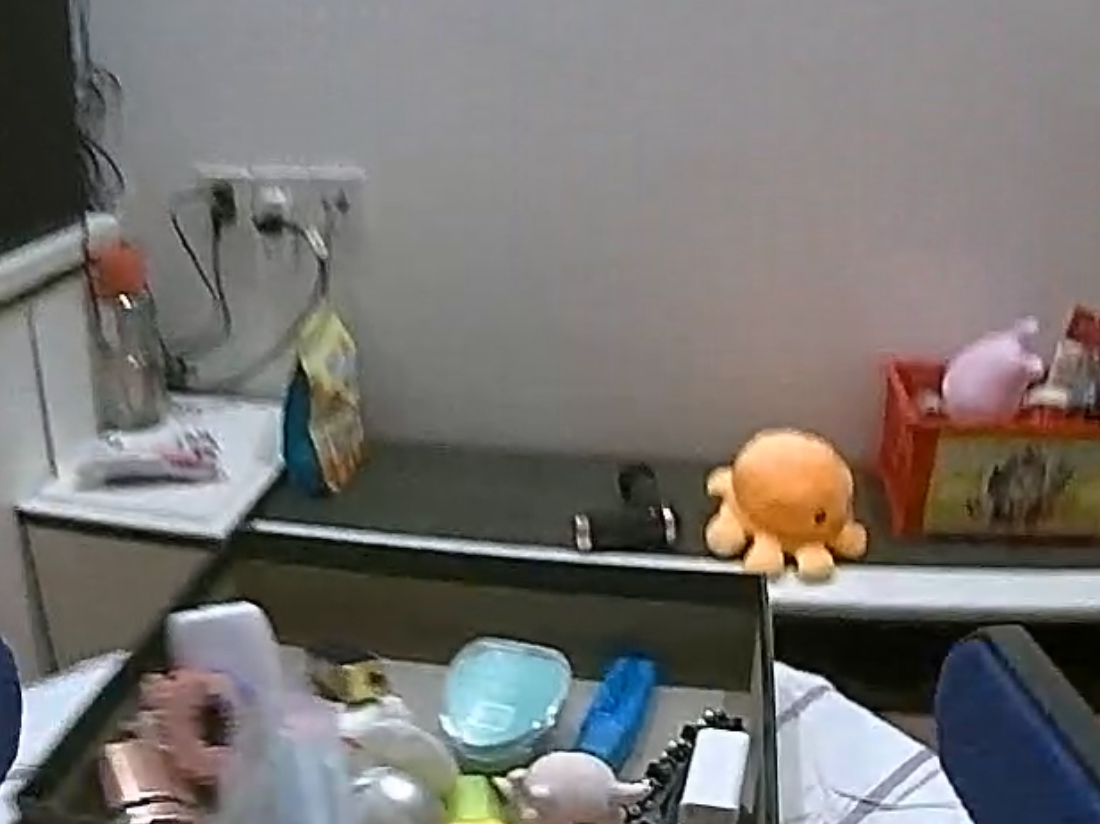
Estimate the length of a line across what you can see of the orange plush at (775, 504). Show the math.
Actual size ~ 15.6 cm
Endpoints: (718, 502), (852, 507)
Apparent size = sqrt((852 - 718)**2 + (507 - 502)**2) = 134 px
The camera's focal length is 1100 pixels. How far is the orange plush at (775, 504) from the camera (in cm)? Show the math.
Depth = focal length * actual size / apparent size = 1100 * 15.6 / 134 = 128.1 cm
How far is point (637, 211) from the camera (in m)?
1.428
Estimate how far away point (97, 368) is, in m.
1.484
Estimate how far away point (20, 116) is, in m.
1.337
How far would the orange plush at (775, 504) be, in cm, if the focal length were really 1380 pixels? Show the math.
Depth = focal length * actual size / apparent size = 1380 * 15.6 / 134 = 160.7 cm
